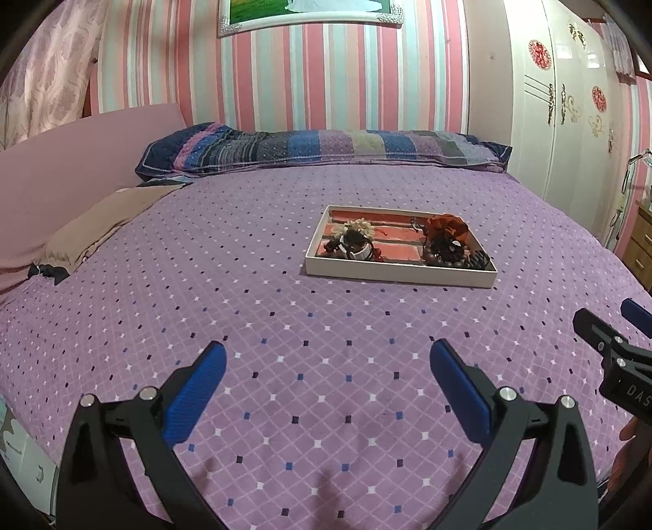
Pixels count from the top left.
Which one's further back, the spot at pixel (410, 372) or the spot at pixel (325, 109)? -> The spot at pixel (325, 109)
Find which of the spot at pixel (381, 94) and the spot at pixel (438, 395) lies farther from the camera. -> The spot at pixel (381, 94)
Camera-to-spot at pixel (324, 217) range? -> 0.543 meters
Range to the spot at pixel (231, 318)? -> 0.333 meters
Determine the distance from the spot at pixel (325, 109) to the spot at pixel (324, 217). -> 1.447 meters
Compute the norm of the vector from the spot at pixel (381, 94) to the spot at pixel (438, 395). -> 1.881 meters
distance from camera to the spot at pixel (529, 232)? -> 0.542 meters
